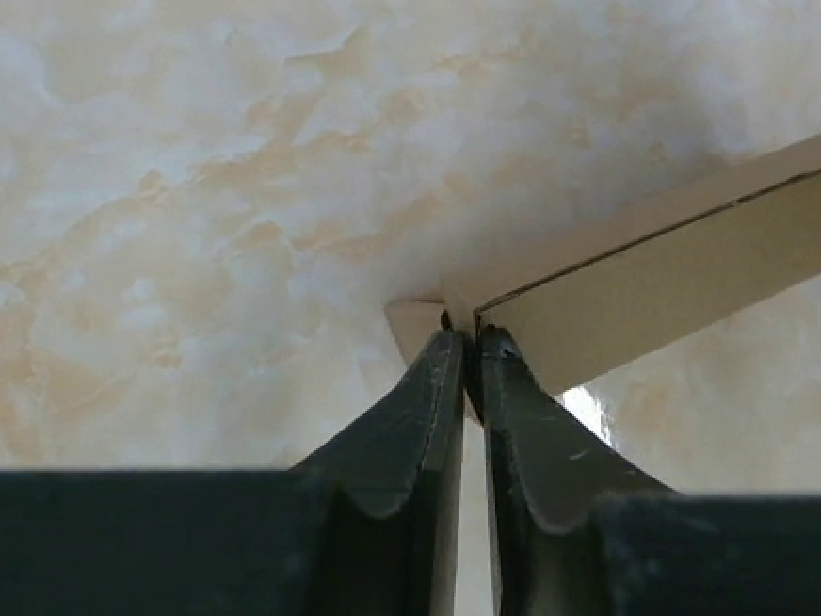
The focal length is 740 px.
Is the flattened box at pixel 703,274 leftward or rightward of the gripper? right
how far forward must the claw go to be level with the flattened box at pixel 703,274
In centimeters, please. about 1.9 cm
